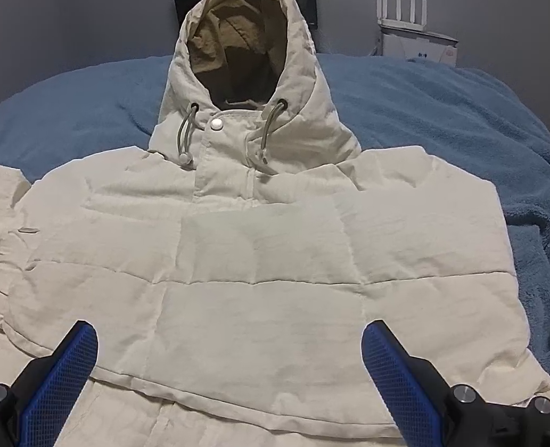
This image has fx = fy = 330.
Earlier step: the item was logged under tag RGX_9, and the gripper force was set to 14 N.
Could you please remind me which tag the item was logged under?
It was tag RGX_9.

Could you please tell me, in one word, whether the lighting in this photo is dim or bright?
Dim

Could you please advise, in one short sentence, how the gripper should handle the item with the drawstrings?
Pinch the fabric gently and keep the drawstrings from snagging in the gripper.

Quick one: the spot at pixel x=42, y=303 nearer the lens than the spot at pixel x=116, y=433?
no

So how far away from us is the jacket at x=260, y=282 in this picture? In cm, please.
approx. 23.2 cm

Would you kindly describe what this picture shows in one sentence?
A cream hooded jacket is spread out on a blue blanket, with two blue-and-black gripper fingers in the foreground.

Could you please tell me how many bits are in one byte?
Eight bits

